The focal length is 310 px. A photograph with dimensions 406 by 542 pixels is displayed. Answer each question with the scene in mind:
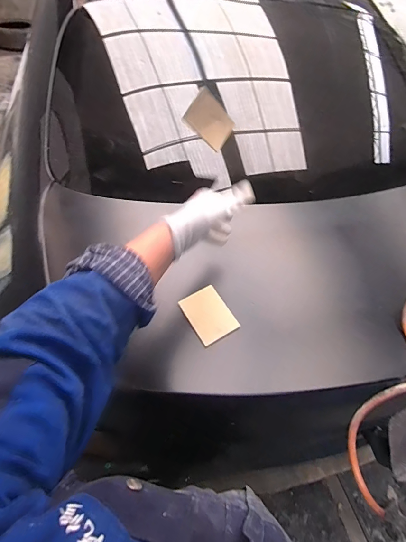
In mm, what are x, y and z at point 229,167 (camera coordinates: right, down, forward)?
(155, -596, 1812)

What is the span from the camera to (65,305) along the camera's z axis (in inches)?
13.13

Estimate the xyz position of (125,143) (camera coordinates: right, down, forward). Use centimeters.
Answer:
(-37.9, -62.4, 153.1)

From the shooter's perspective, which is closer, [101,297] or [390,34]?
[101,297]

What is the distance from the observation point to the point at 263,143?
2.03m

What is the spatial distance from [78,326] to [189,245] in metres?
0.20

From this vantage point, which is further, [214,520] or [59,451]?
[214,520]

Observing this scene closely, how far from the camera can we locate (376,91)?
2152 millimetres

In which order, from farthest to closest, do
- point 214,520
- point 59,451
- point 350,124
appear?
point 350,124
point 214,520
point 59,451

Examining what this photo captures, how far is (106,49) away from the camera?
1646 millimetres

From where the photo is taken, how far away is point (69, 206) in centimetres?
73.1

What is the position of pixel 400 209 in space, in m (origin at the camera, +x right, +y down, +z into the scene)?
(0.485, -0.152, 0.772)

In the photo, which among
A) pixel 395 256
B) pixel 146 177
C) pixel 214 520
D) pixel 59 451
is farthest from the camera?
pixel 146 177

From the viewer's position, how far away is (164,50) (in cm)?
224.5

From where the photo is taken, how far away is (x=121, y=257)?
1.247ft

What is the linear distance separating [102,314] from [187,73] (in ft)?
7.77

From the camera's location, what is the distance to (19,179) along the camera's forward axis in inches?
33.20

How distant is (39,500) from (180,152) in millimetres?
2273

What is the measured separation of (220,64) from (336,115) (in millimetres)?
965

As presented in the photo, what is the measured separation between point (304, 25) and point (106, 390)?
2859 millimetres

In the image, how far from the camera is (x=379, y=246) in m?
0.70

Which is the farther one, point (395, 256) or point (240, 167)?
point (240, 167)

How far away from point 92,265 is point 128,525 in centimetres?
25.2
